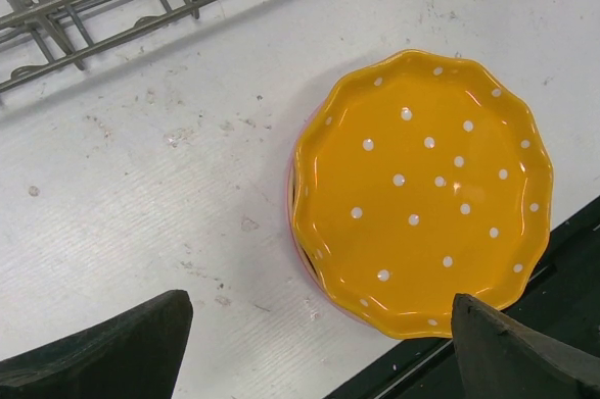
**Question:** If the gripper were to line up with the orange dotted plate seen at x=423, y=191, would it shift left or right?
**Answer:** right

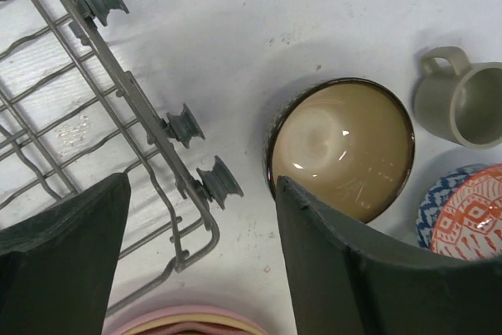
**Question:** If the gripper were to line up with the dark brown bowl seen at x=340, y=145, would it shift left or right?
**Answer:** right

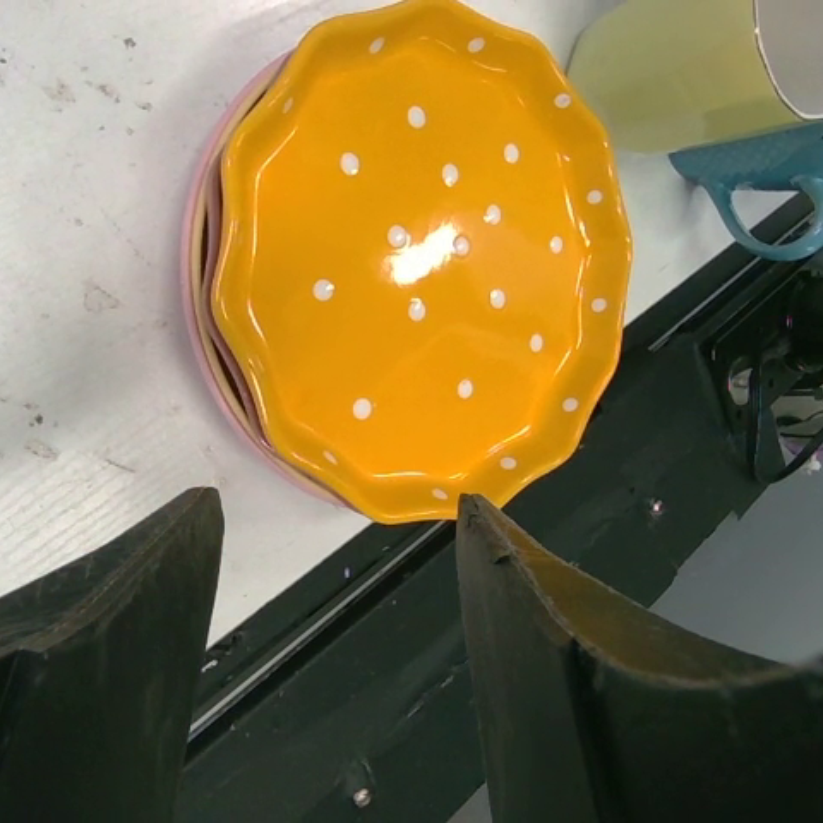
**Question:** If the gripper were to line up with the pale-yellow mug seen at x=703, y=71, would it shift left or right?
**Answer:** right

